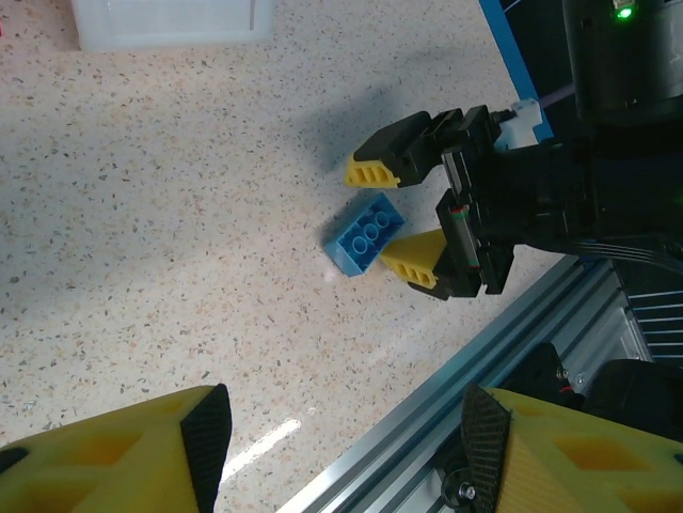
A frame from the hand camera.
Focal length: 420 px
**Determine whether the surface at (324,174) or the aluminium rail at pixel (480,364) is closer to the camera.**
the surface at (324,174)

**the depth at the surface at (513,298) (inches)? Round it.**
17in

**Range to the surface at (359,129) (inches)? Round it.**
14in

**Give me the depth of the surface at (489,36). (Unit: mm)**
508mm

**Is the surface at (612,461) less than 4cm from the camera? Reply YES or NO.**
NO

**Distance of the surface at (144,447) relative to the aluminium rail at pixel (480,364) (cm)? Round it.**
37cm

